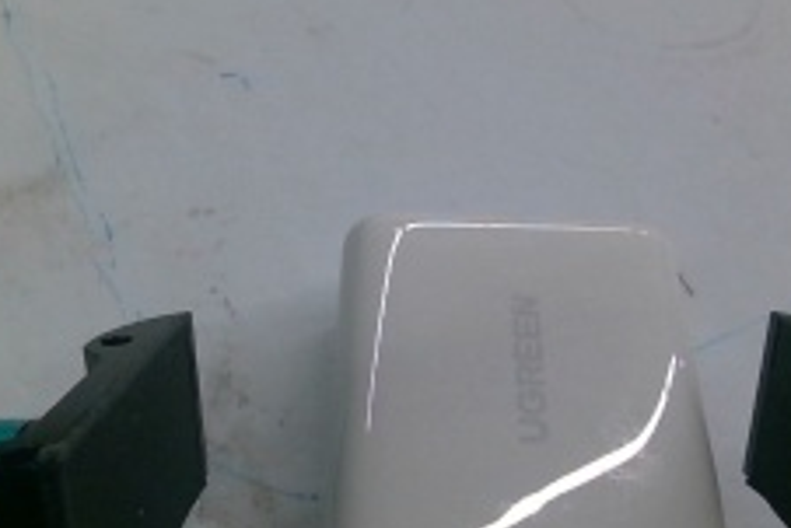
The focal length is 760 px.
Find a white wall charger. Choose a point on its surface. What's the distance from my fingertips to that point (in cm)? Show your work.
Where the fingertips would meet: at (479, 395), depth ≈ 11.2 cm
White wall charger: at (523, 421), depth ≈ 8.7 cm
Ahead = object depth - fingertip depth = 8.7 - 11.2 = -2.5 cm
Right of the fingertips ≈ 0.3 cm
Down from the fingertips ≈ 0.1 cm
Total distance = sqrt(ahead^2 + right^2 + down^2) = sqrt((-2.5)^2 + 0.3^2 + 0.1^2) = 2.5 cm
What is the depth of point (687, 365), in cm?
9.3
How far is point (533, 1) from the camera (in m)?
0.171
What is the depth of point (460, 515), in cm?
8.1
